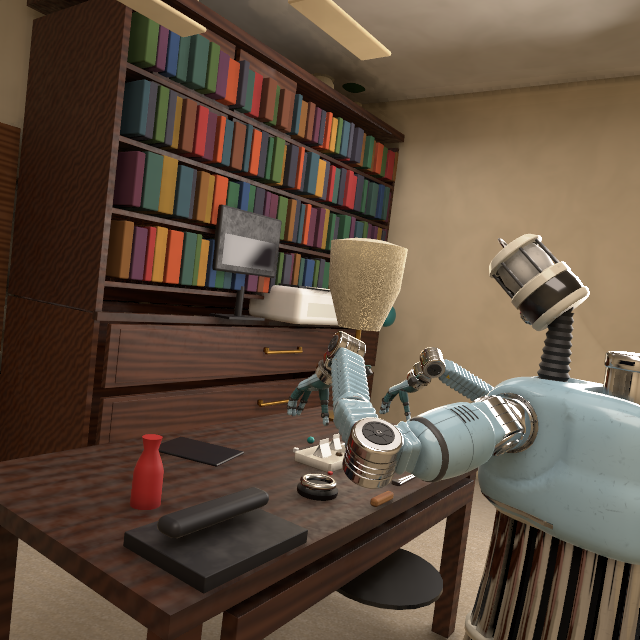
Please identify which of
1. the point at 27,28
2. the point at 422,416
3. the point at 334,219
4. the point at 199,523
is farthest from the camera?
the point at 334,219

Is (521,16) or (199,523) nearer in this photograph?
(199,523)

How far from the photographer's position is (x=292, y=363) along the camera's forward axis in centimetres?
375.3

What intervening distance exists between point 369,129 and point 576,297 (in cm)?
356.3

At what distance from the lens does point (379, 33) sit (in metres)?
3.591

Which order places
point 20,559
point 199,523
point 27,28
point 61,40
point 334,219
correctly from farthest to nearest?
point 334,219
point 27,28
point 61,40
point 20,559
point 199,523

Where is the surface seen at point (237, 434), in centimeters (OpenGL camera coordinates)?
(-29.3, -40.7, -200.2)

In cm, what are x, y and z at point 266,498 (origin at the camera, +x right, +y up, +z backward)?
(-11.8, -39.5, -124.8)

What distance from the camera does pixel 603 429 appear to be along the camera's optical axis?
1033mm

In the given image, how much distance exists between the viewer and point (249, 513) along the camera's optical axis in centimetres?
126.1

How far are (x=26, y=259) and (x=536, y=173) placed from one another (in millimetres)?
3397

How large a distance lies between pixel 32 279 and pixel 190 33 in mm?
1461

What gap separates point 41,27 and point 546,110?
10.774 ft

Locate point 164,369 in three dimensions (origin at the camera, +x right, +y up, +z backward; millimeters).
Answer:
(-795, -253, -2882)

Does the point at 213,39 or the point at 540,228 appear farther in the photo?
the point at 540,228

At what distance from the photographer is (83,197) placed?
8.761 feet

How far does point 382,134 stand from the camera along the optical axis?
14.830 ft

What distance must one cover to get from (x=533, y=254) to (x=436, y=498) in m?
0.953

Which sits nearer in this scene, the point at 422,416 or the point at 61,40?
the point at 422,416

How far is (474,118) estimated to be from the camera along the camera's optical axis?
14.341ft

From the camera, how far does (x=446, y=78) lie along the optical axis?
417.5 cm

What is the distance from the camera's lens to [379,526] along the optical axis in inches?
61.48

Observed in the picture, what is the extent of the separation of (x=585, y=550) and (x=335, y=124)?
10.772ft
